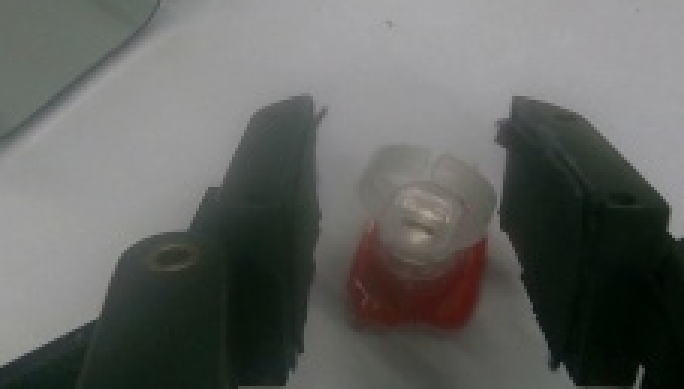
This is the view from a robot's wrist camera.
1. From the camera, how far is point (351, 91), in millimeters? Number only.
134
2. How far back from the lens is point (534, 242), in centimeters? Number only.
8.0
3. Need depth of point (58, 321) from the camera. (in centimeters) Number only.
11.4
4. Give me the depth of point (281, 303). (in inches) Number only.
2.9
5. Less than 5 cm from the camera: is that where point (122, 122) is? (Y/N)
N.
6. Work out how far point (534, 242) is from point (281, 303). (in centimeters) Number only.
3.1
